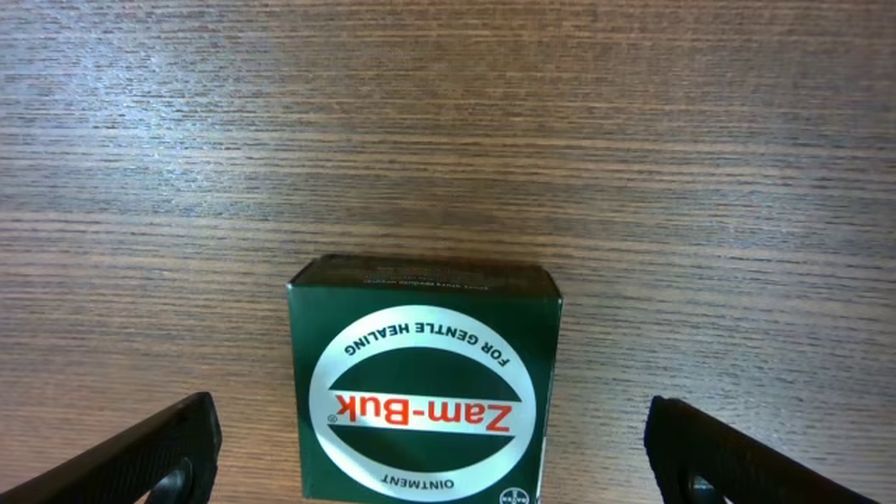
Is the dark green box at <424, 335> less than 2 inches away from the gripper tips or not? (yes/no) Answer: Yes
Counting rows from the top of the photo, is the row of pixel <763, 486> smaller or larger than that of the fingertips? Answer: Larger
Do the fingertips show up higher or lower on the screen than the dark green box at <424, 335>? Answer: Lower
